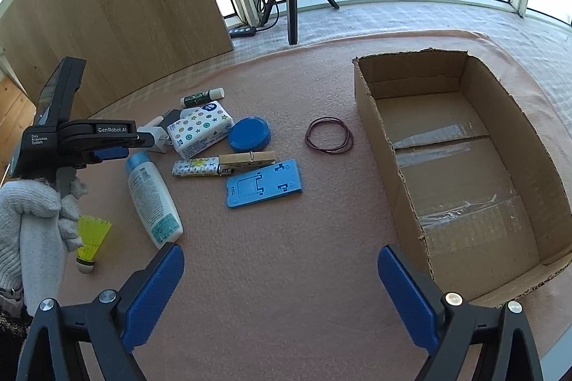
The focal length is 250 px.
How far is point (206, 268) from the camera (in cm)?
21.9
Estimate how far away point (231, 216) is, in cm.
24.3
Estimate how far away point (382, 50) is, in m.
0.34
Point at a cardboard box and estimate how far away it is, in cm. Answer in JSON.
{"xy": [480, 207], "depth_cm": 18.0}
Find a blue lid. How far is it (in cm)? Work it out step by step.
Position in the image: (250, 133)
Endpoints: (228, 136), (270, 132)
Size in the image = √((270 - 228)² + (136 - 132)²) = 42 px
True size ≈ 5.0 cm
Depth = focal length × true size / size in the image = 250 × 5.0 / 42 = 29.8 cm
